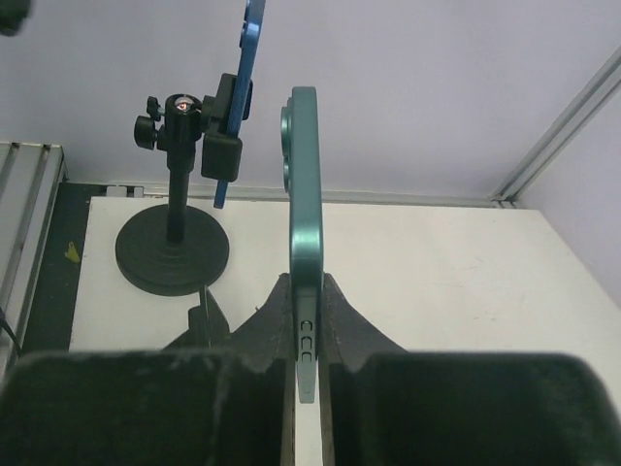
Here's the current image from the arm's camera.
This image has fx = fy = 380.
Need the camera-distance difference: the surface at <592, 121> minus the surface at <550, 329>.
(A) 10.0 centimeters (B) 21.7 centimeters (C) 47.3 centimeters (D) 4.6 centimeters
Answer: (A)
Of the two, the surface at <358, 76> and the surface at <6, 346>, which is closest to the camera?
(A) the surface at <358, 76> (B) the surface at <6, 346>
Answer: (B)
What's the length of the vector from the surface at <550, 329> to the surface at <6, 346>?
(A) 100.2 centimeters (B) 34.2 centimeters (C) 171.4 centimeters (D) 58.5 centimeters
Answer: (D)
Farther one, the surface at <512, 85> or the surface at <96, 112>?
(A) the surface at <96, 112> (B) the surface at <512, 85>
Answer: (B)
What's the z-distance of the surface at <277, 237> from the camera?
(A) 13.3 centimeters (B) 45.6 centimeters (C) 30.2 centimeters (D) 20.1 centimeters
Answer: (B)
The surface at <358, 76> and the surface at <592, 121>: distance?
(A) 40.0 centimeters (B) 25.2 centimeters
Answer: (A)
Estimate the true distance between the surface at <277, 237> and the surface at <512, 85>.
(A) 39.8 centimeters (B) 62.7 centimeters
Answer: (A)
